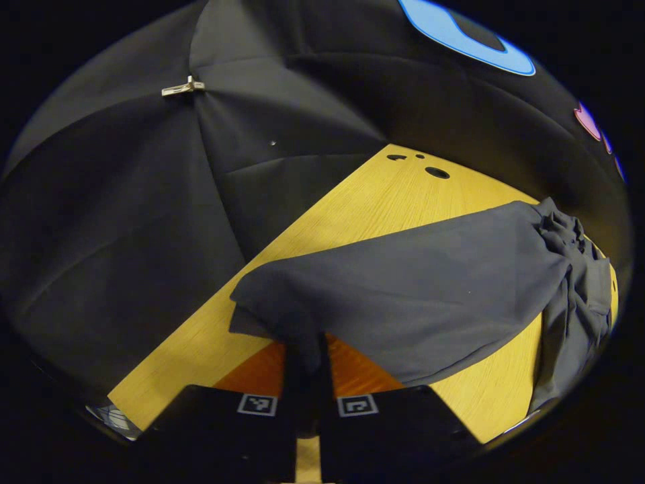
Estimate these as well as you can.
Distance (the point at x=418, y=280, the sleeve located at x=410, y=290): 1.5 centimetres
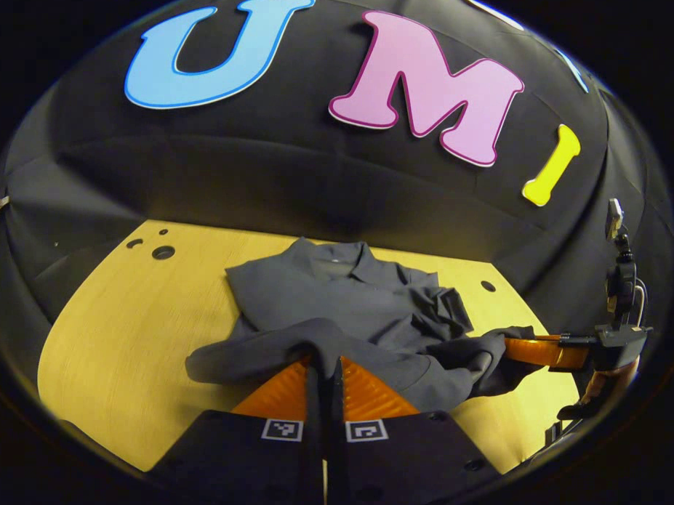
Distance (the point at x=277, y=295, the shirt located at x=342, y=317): 10.9 centimetres
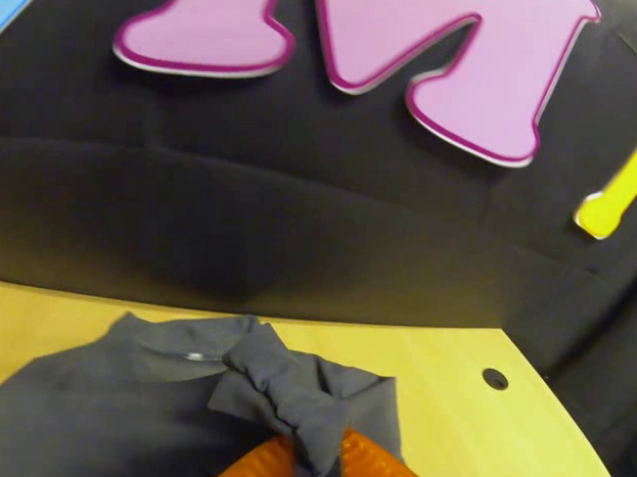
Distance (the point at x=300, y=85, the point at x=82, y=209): 21.9 centimetres
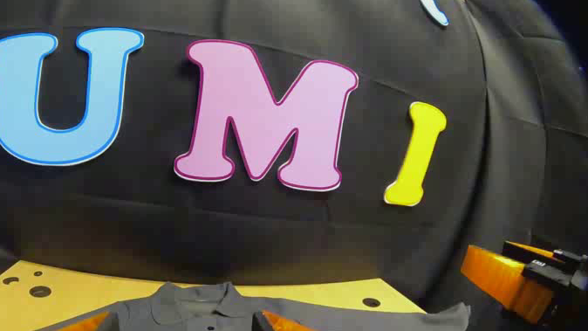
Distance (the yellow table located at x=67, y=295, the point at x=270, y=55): 71.3 centimetres
